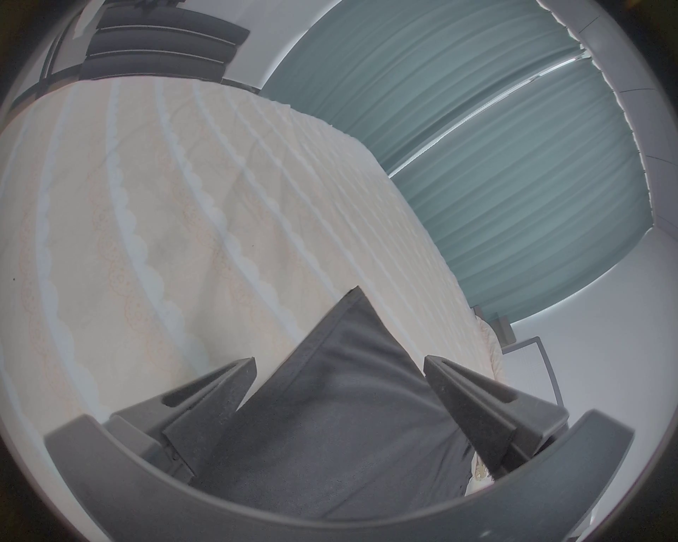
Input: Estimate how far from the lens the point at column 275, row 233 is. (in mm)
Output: About 199 millimetres.
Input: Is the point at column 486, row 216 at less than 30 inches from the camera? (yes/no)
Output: No
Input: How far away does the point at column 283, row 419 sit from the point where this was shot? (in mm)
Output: The depth is 112 millimetres.
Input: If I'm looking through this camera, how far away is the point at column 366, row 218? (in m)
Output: About 0.416 metres.
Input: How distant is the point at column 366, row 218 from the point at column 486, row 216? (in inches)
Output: That's roughly 51.1 inches.
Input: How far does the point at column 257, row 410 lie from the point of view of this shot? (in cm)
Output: Its depth is about 10.4 centimetres.
